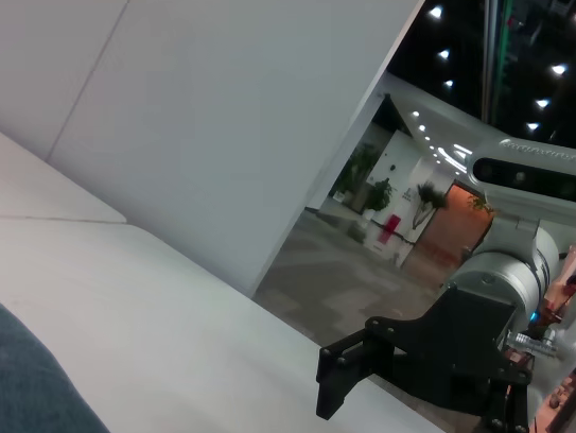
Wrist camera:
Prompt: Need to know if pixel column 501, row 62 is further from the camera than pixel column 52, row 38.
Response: Yes

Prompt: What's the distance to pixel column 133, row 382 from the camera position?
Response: 0.484 metres

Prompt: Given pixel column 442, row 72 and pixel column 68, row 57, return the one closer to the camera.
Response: Pixel column 68, row 57

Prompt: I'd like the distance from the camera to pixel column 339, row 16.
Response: 0.875 metres

